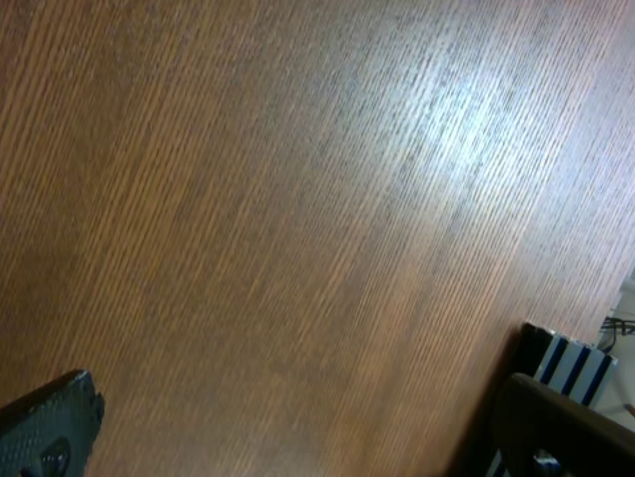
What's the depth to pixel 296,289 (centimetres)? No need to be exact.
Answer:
Approximately 22 centimeters
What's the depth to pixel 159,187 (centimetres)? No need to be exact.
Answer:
Approximately 19 centimeters
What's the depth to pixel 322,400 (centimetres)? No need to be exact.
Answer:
Approximately 24 centimeters
